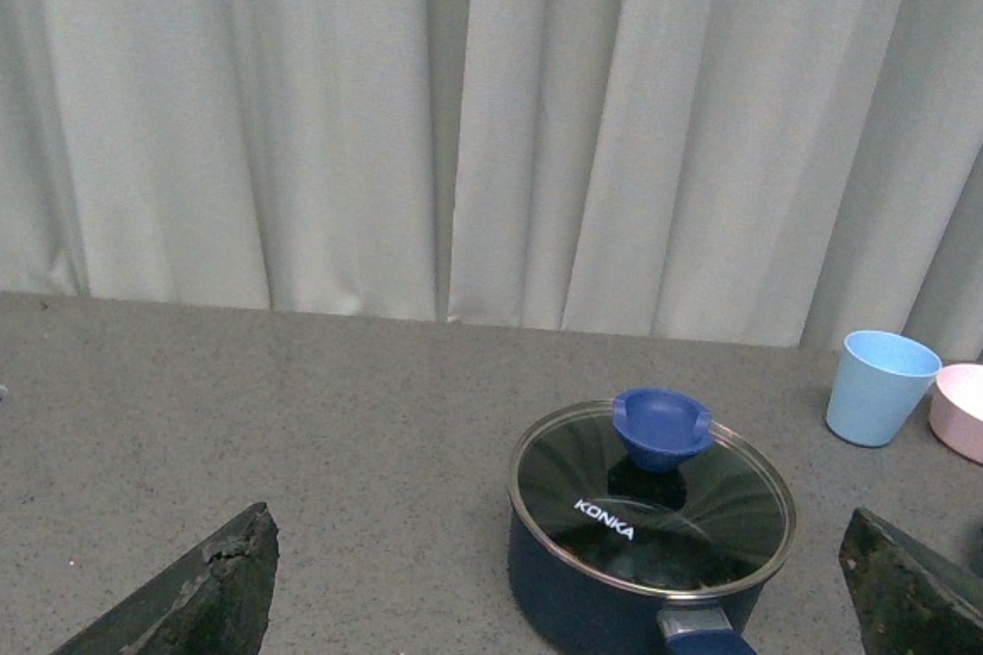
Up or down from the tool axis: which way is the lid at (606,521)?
Down
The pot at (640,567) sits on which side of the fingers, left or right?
Right
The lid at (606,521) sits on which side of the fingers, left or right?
Right
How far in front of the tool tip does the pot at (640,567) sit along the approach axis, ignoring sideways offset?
About 0.174 m
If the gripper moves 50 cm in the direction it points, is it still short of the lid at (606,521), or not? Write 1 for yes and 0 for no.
0
